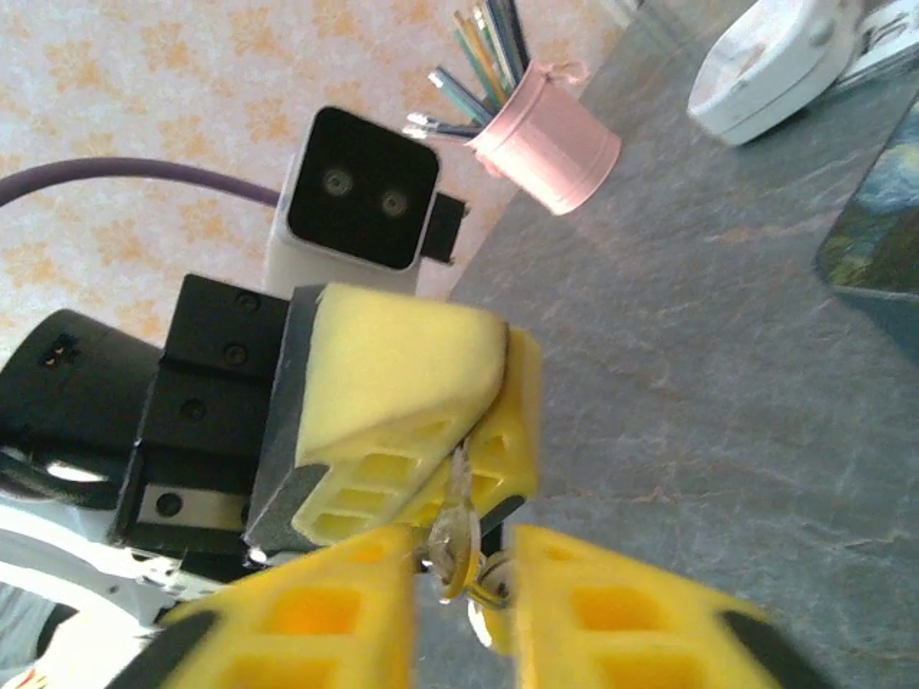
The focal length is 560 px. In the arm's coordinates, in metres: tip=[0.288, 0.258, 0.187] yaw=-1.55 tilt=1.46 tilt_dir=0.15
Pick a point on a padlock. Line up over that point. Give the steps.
Padlock: pixel (455, 538)
Spot straight below the gripper: (467, 550)
Offset right in the image ≈ 0.000 m
Offset up in the image ≈ 0.001 m
Image right, in the arm's axes = (cos(yaw), sin(yaw)) = (cos(-1.55), sin(-1.55)) = (0.021, -1.000)
Image up, in the arm's axes = (-sin(yaw), cos(yaw)) = (1.000, 0.021)
Move = offset right × image right + offset up × image up = 0.000 × (0.021, -1.000) + 0.001 × (1.000, 0.021) = (0.001, 0.000) m
New position = tip + move = (0.288, 0.258) + (0.001, 0.000) = (0.289, 0.258) m
Distance to move = √(0.001² + 0.000²) = 0.001 m
Lined up before the move (within 0.02 m)? 0.001 < 0.02, so yes
